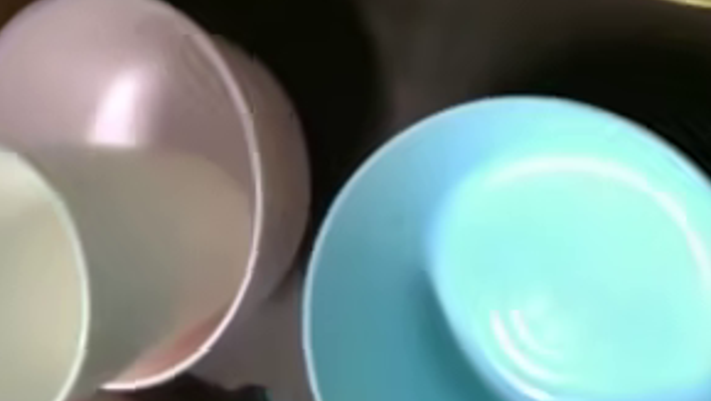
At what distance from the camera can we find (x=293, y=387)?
282mm

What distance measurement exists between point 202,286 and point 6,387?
0.176ft

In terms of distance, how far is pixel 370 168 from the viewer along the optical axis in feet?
0.67

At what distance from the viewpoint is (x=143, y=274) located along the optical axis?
21.1 centimetres

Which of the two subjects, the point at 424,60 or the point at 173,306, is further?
the point at 424,60

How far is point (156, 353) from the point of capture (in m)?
0.23

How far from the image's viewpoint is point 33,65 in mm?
266

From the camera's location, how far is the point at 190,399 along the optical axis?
0.30 m

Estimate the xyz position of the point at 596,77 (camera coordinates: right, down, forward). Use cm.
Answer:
(6.9, -3.5, 22.0)

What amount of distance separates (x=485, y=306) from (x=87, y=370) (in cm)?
10.9

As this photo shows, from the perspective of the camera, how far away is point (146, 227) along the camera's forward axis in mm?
215

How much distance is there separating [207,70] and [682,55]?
0.15 meters

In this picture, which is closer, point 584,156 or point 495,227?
point 584,156

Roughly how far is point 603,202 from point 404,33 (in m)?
0.08

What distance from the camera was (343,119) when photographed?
262 mm

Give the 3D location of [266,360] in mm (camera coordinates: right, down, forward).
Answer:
(-29, 55, 286)

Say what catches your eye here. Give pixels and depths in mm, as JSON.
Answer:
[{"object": "light blue bowl", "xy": [540, 333], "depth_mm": 233}]
